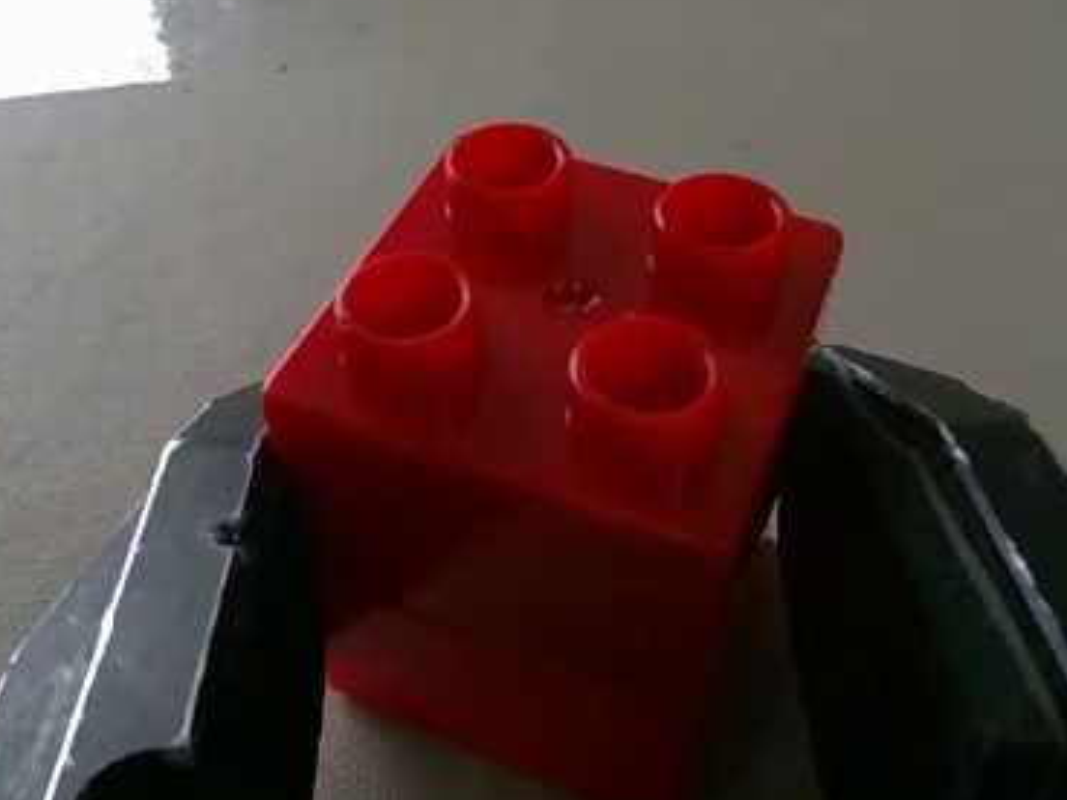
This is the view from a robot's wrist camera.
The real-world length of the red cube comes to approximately 4.9 cm.
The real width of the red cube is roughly 3.4 cm.
